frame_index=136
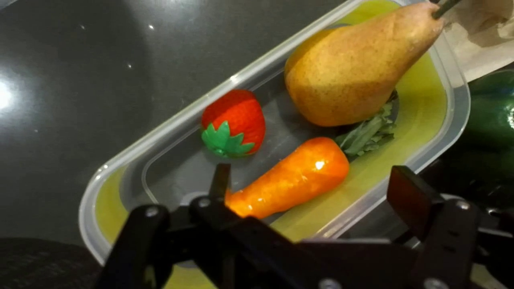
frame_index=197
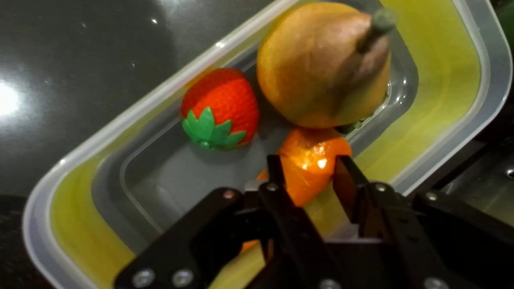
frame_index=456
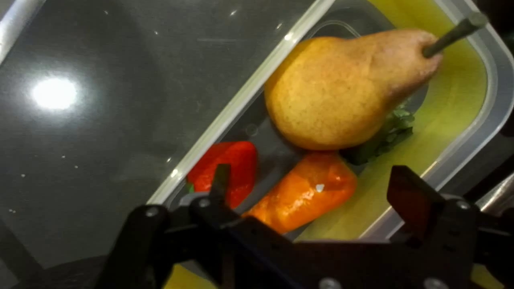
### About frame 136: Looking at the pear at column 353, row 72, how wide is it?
5.1 cm

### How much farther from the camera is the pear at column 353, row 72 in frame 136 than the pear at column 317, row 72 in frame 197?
2.9 cm

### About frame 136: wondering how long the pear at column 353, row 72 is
8.2 cm

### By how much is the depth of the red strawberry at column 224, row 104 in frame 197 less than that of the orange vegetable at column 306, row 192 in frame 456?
3.4 cm

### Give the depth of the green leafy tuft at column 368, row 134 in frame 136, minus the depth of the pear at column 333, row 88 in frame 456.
7.9 cm

